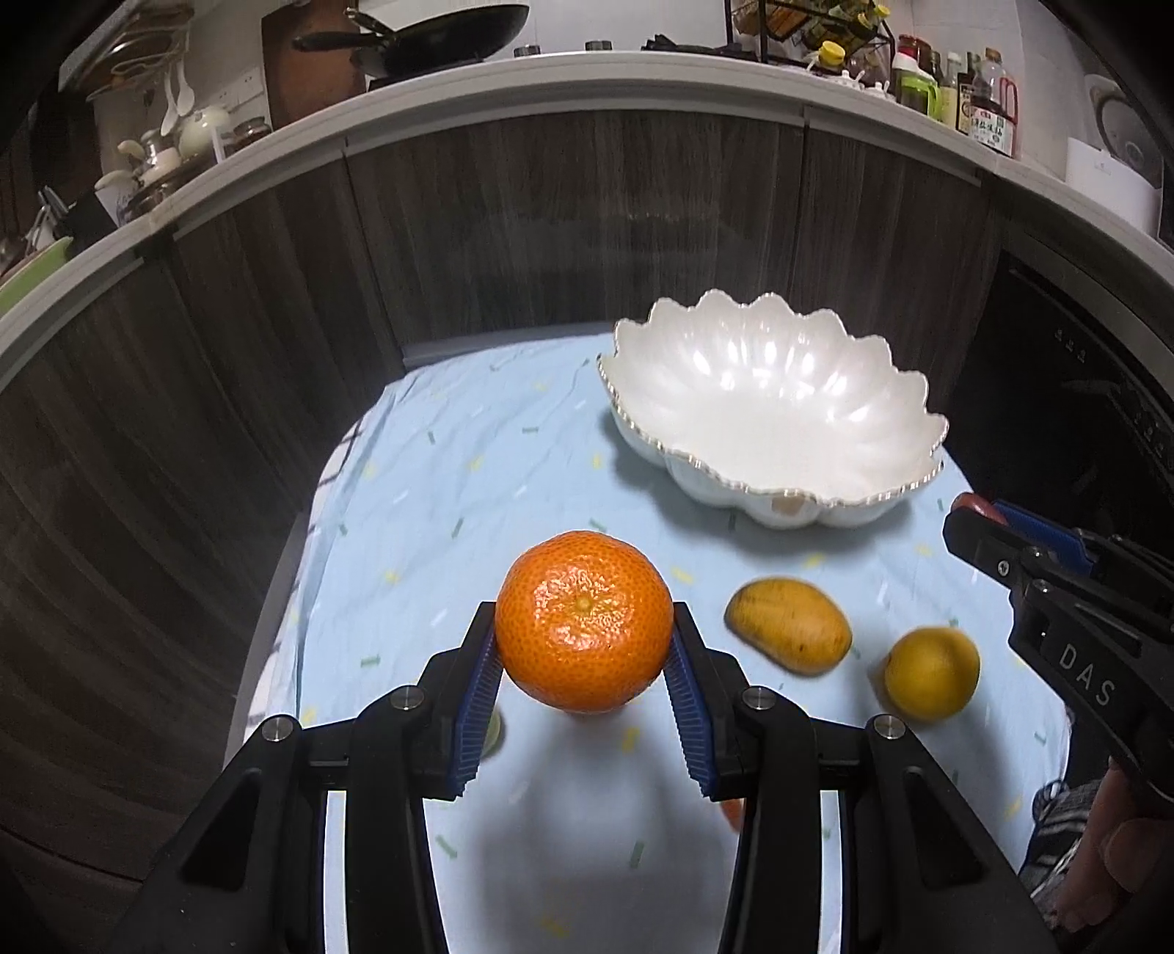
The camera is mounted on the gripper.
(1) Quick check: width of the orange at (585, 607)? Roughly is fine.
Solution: About 40 mm.
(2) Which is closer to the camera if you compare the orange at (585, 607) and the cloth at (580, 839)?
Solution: The orange.
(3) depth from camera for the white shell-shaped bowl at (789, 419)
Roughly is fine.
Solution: I'd say 368 mm.
